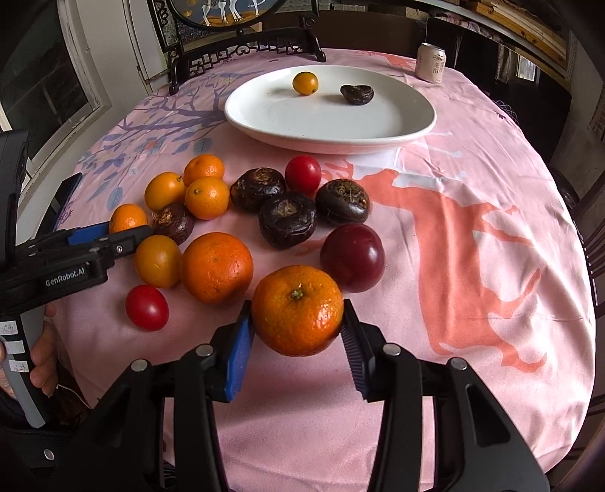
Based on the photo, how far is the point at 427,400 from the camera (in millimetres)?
95

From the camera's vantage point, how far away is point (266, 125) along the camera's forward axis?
9.48 inches

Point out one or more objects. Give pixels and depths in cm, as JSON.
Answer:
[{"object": "white plate", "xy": [378, 133], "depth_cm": 22.3}, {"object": "larger orange", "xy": [216, 267], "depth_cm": 12.3}, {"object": "dark red plum", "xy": [352, 257], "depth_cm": 12.0}]

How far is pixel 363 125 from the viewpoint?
23.1 cm

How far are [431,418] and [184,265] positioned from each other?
169 millimetres

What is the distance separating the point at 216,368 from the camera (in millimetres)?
69

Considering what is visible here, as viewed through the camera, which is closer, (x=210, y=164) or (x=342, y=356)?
(x=342, y=356)

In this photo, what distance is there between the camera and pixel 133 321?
0.118 metres

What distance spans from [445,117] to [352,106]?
145 mm

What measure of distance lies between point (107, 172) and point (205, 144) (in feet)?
0.625

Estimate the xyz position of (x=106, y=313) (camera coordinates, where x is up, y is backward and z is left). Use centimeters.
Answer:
(-5.5, -13.9, 16.1)

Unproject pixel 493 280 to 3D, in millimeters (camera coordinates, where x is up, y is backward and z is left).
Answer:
(-25, -130, -147)

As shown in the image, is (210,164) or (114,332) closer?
(114,332)

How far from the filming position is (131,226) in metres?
0.154

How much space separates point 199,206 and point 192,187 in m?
0.016

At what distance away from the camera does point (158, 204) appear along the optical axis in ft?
0.550

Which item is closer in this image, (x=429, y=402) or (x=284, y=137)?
(x=429, y=402)

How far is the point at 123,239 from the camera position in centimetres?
13.3
